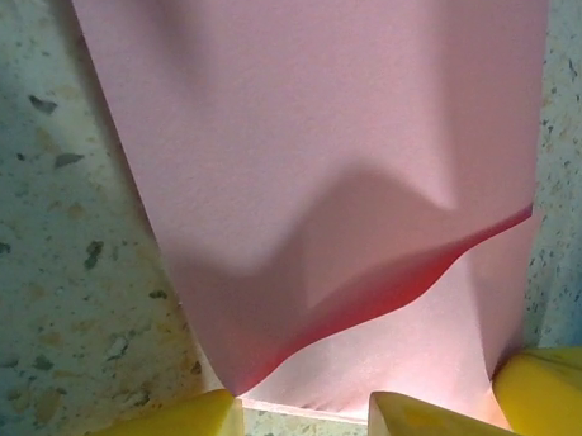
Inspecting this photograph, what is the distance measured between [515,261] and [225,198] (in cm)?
9.7

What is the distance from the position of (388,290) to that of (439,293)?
18mm

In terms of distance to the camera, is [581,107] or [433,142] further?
[581,107]

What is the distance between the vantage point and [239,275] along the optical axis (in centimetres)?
8.8

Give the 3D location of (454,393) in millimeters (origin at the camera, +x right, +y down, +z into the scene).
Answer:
(47, 51, 140)

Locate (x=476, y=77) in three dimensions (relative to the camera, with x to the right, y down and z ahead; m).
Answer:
(0.042, -0.031, 0.111)

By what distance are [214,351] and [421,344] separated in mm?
59

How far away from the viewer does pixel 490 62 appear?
113 millimetres

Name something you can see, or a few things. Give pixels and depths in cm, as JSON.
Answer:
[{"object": "paper", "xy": [323, 123], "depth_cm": 9.1}]

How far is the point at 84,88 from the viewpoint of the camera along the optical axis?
0.220 feet

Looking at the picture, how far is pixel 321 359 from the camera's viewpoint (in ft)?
0.346

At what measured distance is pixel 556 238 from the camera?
0.500 feet

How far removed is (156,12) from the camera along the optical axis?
0.070m

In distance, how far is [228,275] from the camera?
0.087m

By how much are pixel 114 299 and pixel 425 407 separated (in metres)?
0.053

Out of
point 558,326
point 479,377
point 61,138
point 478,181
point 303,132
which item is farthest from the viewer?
point 558,326

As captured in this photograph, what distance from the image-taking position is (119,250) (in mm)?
75

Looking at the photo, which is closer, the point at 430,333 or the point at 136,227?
the point at 136,227
